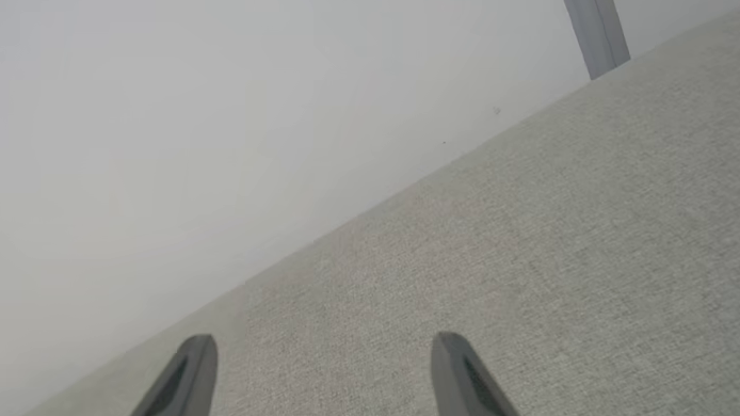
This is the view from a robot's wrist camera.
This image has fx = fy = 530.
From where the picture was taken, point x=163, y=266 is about 644 millimetres away.
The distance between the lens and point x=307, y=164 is 617 millimetres.
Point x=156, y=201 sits 609 millimetres from the camera.
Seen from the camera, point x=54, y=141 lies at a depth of 567 millimetres.
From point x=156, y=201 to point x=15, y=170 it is 162 millimetres.
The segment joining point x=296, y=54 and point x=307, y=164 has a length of 121 millimetres.
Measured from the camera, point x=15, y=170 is 572 millimetres away.
